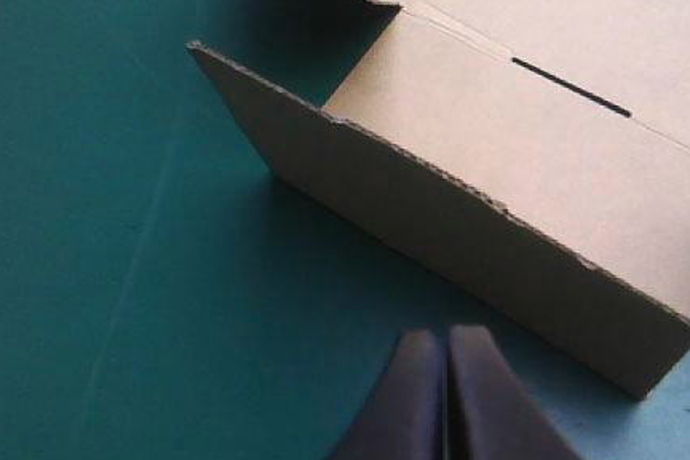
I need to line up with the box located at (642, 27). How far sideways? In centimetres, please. Right by 9.5cm
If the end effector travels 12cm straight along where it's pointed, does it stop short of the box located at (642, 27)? Yes
